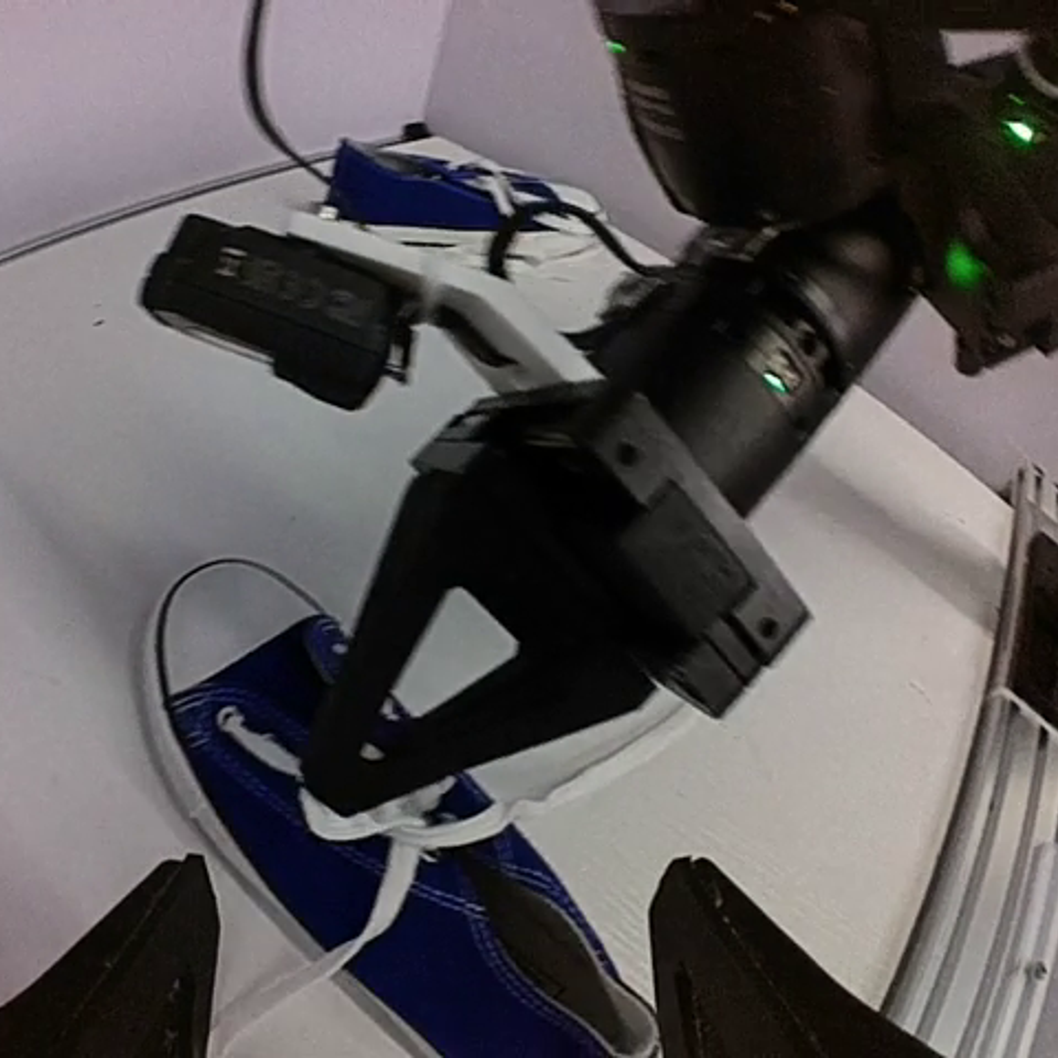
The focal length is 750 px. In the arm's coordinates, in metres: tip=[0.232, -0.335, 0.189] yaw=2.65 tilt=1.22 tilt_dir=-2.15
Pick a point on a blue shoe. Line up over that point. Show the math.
Blue shoe: at (490, 964)
Going straight down, the gripper lands at: (330, 1014)
Gap right in the image ≈ 0.047 m
Gap up in the image ≈ 0.015 m
Image right, in the arm's axes = (cos(yaw), sin(yaw)) = (cos(2.65), sin(2.65)) = (-0.882, 0.472)
Image up, in the arm's axes = (-sin(yaw), cos(yaw)) = (-0.472, -0.882)
Move = gap right × image right + gap up × image up = 0.047 × (-0.882, 0.472) + 0.015 × (-0.472, -0.882) = (-0.049, 0.009) m
Target = tip + move = (0.232, -0.335) + (-0.049, 0.009) = (0.183, -0.326) m
Length of the move = √((-0.049)² + 0.009²) = 0.050 m
Already lined up (within 0.02 m)? 0.050 ≥ 0.02, so no
